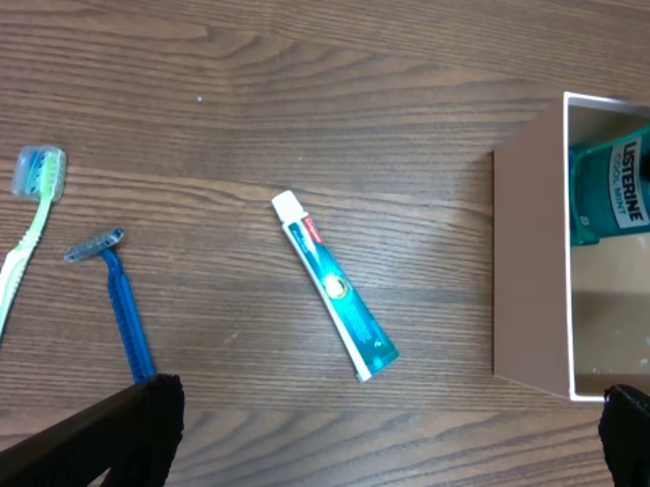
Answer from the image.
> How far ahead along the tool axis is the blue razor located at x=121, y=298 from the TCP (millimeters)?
170
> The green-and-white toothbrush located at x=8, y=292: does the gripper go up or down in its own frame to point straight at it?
down
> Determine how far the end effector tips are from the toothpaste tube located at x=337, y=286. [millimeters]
214
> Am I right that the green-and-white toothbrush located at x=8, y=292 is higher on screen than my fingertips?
yes
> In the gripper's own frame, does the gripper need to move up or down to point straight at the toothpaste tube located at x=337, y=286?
down
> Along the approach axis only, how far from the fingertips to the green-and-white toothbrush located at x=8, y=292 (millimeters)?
163
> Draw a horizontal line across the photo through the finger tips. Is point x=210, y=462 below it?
yes
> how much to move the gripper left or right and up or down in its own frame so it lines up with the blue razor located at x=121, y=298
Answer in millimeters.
left by 176 and down by 85
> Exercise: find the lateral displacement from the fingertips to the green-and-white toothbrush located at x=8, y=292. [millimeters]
left by 242
